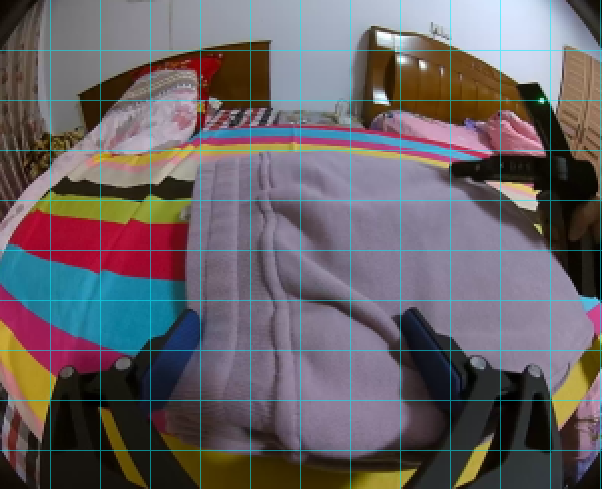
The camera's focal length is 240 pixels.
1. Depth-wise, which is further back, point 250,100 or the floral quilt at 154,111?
point 250,100
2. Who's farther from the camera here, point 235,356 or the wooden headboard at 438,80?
wooden headboard at 438,80
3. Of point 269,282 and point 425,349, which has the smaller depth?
point 425,349
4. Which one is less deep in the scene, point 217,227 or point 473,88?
point 217,227
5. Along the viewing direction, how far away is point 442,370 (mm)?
65
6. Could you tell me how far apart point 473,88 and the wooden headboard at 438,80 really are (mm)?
346
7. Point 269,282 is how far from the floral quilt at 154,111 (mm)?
1161
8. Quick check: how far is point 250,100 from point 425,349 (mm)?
1613
